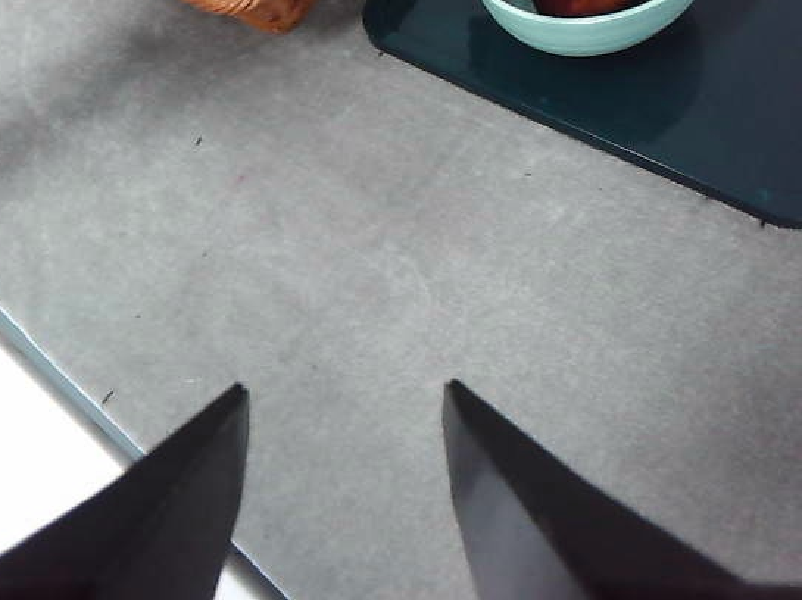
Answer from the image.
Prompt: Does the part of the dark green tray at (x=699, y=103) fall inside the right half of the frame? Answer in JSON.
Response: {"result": "yes"}

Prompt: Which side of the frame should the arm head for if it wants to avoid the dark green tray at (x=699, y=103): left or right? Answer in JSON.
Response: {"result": "left"}

